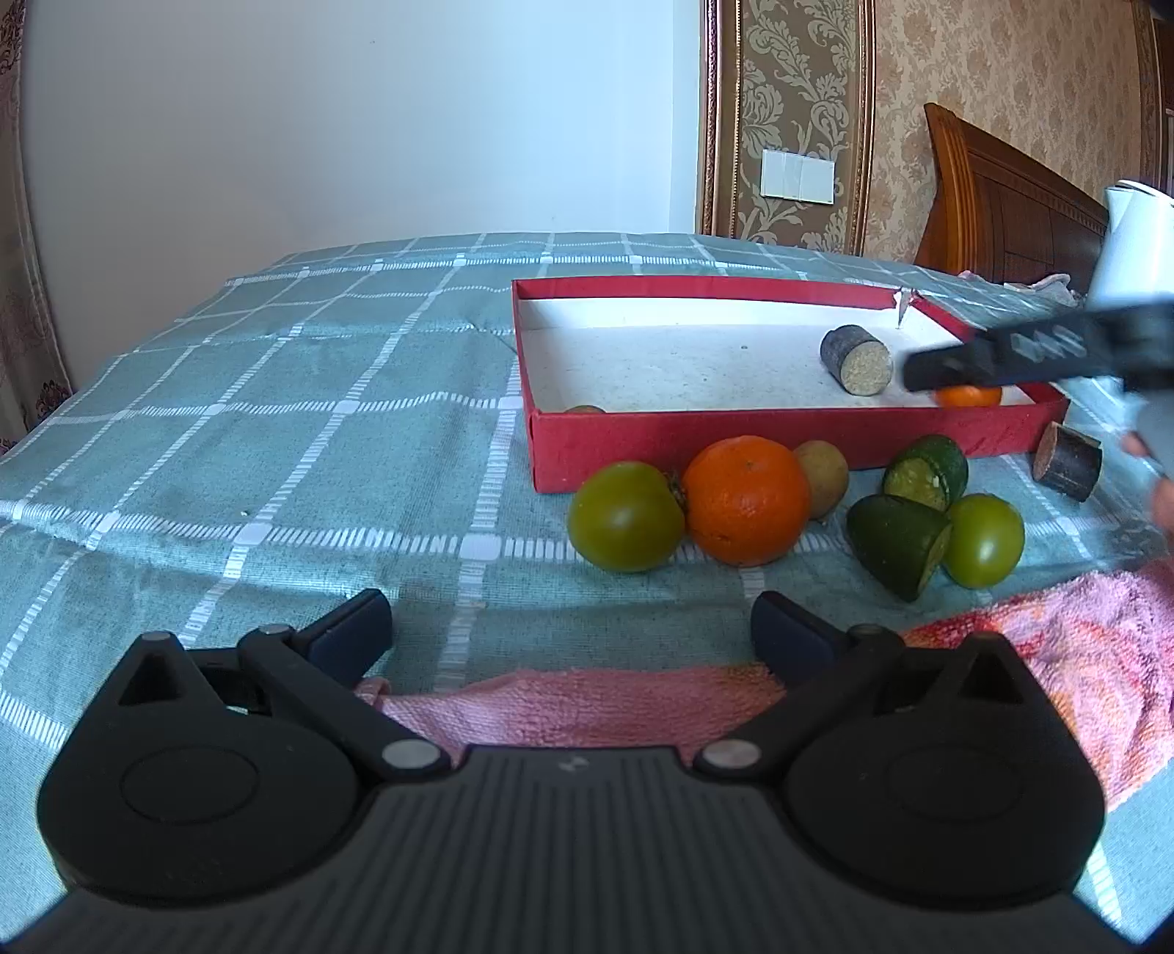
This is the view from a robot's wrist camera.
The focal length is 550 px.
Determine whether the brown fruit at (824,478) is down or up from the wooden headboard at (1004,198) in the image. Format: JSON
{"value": "down"}

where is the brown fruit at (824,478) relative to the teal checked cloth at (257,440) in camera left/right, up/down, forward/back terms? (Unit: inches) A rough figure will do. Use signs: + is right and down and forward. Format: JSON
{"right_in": 10, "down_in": 1, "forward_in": -2}

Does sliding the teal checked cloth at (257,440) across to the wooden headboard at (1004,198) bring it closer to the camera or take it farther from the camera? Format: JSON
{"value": "farther"}

